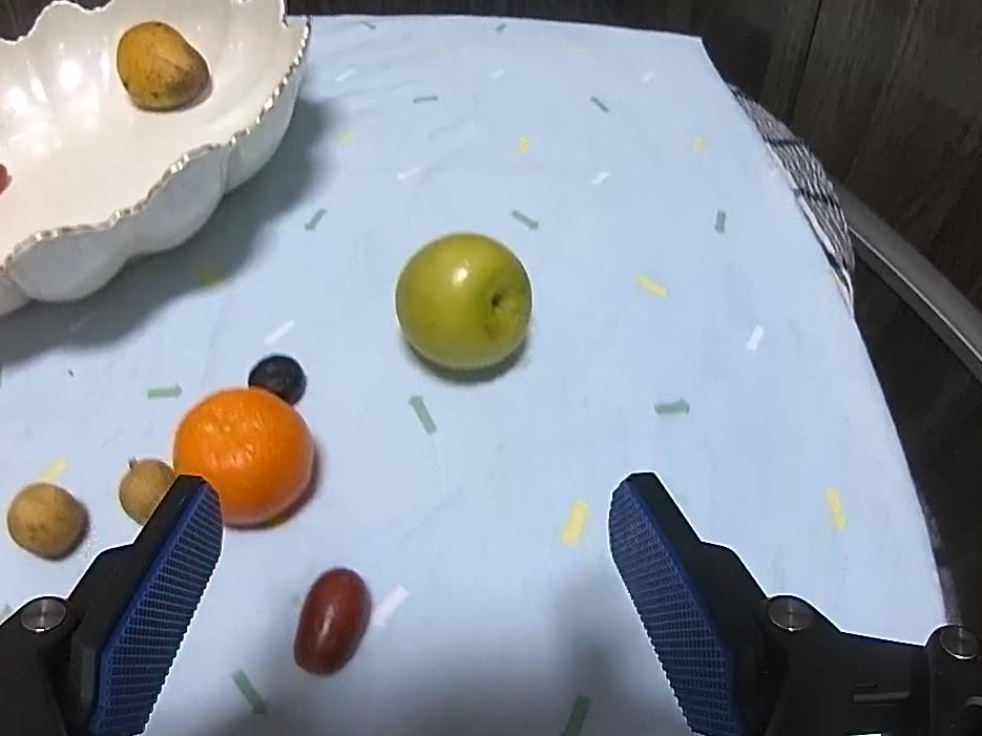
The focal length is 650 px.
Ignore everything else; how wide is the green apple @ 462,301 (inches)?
1.9 inches.
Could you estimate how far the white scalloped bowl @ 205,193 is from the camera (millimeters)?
246 millimeters.
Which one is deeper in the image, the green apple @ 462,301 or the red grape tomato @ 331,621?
The green apple.
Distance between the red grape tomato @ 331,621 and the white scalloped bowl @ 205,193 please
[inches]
6.6 inches.
